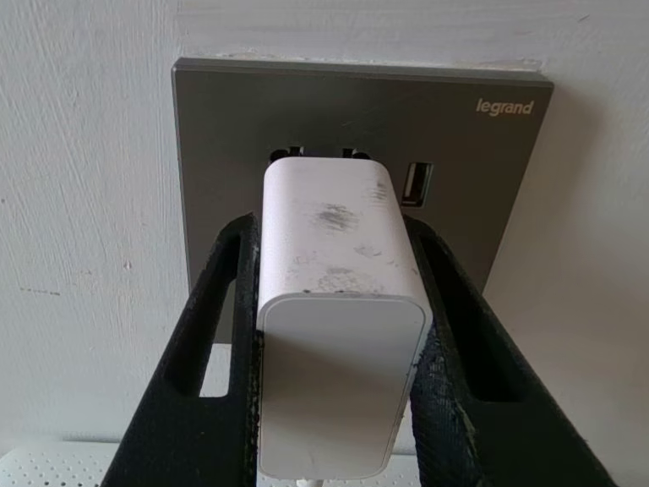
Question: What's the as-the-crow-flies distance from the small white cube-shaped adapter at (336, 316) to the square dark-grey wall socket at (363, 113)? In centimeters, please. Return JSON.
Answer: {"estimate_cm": 5.3}

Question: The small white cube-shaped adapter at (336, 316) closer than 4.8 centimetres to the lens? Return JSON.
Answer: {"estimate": false}

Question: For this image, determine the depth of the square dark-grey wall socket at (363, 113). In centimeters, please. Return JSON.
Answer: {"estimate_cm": 12.4}

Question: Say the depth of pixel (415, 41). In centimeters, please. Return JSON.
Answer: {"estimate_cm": 12.3}

